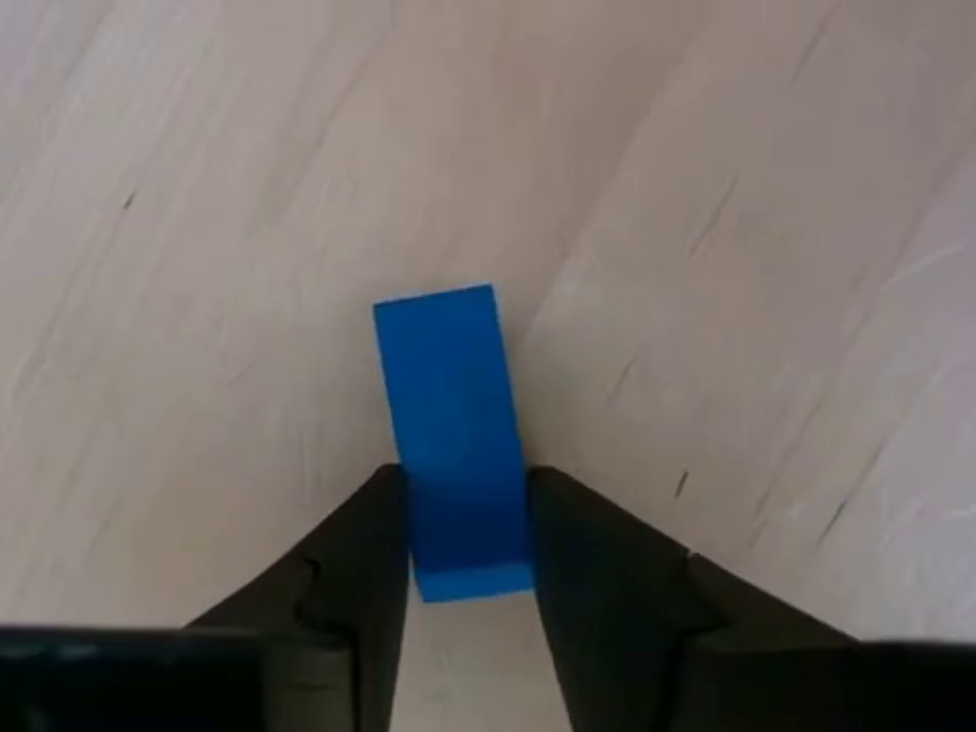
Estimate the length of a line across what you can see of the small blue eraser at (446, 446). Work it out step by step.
True size ≈ 1.8 cm
Endpoints: (400, 454), (516, 435)
Size in pixels = √((516 - 400)² + (454 - 435)²) = 118 px
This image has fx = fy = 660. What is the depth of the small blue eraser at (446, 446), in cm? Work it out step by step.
Depth = focal length × true size / size in pixels = 660 × 1.8 / 118 = 10.1 cm
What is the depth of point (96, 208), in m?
0.105
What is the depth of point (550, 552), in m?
0.088
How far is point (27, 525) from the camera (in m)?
0.106
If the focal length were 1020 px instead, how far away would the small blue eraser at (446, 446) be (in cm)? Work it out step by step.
Depth = focal length × true size / size in pixels = 1020 × 1.8 / 118 = 15.6 cm
